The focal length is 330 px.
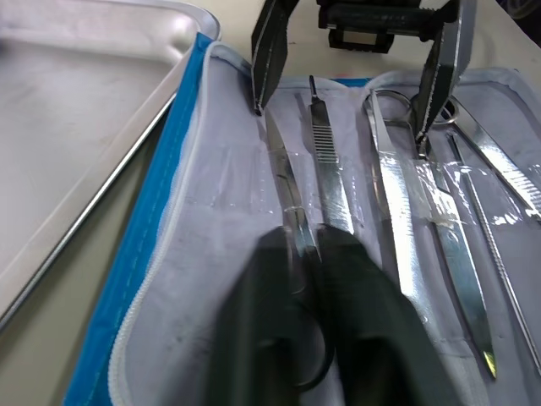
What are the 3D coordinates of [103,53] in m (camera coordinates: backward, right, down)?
(-0.211, -0.107, -0.094)

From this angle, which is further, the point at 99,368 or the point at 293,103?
the point at 293,103

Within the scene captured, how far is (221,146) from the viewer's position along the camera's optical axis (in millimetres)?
124

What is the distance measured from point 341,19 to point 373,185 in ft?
0.32

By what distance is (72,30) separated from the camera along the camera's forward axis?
0.679ft

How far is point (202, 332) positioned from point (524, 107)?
178 mm

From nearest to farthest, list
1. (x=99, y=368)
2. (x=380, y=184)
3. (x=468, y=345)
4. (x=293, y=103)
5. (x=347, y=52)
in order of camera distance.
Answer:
(x=99, y=368), (x=468, y=345), (x=380, y=184), (x=293, y=103), (x=347, y=52)

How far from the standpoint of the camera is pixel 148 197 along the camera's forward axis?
100 mm

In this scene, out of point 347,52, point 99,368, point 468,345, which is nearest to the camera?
point 99,368

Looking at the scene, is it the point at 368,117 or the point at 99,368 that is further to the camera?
the point at 368,117

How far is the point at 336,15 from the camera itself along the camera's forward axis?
0.561 ft

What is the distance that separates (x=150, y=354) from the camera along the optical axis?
75 mm

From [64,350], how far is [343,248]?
0.09m

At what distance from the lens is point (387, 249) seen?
111 millimetres

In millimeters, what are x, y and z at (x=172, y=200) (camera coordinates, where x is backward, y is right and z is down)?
(-105, -31, -1)

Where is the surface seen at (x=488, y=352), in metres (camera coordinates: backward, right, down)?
(-0.091, 0.059, 0.041)

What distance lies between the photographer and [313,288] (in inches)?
3.46

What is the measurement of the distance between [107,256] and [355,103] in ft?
0.41

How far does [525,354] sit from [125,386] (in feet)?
0.35

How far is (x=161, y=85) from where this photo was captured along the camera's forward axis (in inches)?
5.78

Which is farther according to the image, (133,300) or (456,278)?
(456,278)

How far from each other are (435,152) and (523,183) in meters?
0.04

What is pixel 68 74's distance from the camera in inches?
7.81
